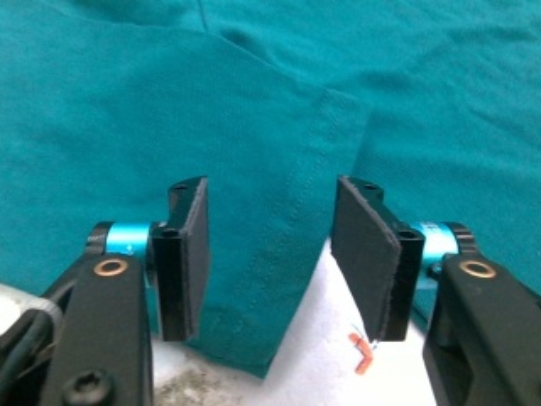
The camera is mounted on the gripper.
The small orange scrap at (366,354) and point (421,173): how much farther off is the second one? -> about 2.8cm
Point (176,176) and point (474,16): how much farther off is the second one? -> about 5.4cm
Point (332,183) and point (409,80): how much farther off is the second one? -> about 3.1cm
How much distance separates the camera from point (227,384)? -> about 10.4cm
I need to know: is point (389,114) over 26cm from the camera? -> no
